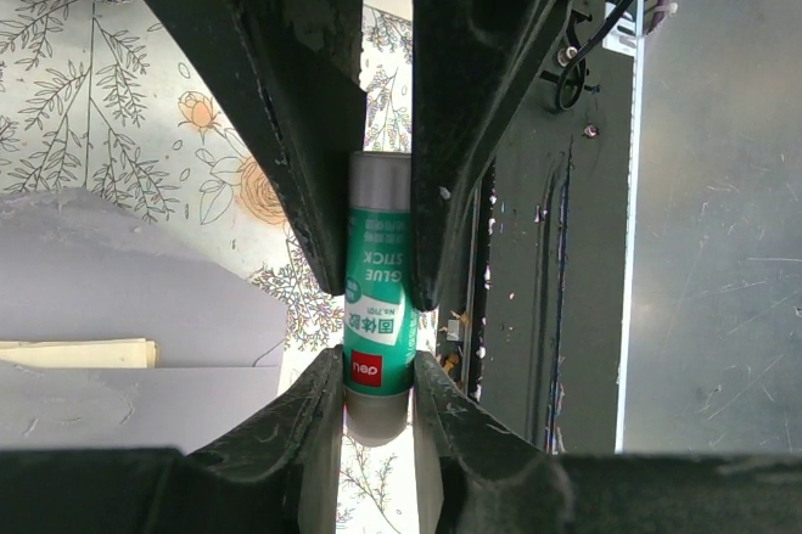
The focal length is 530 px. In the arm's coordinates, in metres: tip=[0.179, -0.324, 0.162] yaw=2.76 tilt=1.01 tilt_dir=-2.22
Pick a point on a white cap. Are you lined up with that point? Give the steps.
White cap: pixel (374, 412)
Going straight down, the gripper lands at: (275, 350)
Gap right in the image ≈ -0.006 m, ignoring height (the point only appears right of the landing spot because of the viewpoint)
Gap up in the image ≈ -0.013 m
Image right, in the arm's axes = (cos(yaw), sin(yaw)) = (cos(2.76), sin(2.76)) = (-0.928, 0.372)
Image up, in the arm's axes = (-sin(yaw), cos(yaw)) = (-0.372, -0.928)
Move = gap right * image right + gap up * image up = -0.006 * (-0.928, 0.372) + (-0.013) * (-0.372, -0.928) = (0.010, 0.010) m
Target = tip + move = (0.179, -0.324) + (0.010, 0.010) = (0.189, -0.314) m
Length of the move = sqrt(0.010^2 + 0.010^2) = 0.014 m
Lined up (within 0.02 m)? 0.014 < 0.02, so yes
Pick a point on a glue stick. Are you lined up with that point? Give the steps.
Glue stick: pixel (381, 320)
Going straight down, the gripper lands at: (275, 350)
Gap right in the image ≈ -0.008 m, ignoring height (the point only appears right of the landing spot because of the viewpoint)
Gap up in the image ≈ 0.011 m
Image right, in the arm's axes = (cos(yaw), sin(yaw)) = (cos(2.76), sin(2.76)) = (-0.928, 0.372)
Image up, in the arm's axes = (-sin(yaw), cos(yaw)) = (-0.372, -0.928)
Move = gap right * image right + gap up * image up = -0.008 * (-0.928, 0.372) + 0.011 * (-0.372, -0.928) = (0.003, -0.013) m
Target = tip + move = (0.179, -0.324) + (0.003, -0.013) = (0.182, -0.337) m
Length of the move = sqrt(0.003^2 + (-0.013)^2) = 0.013 m
Lined up (within 0.02 m)? 0.013 < 0.02, so yes
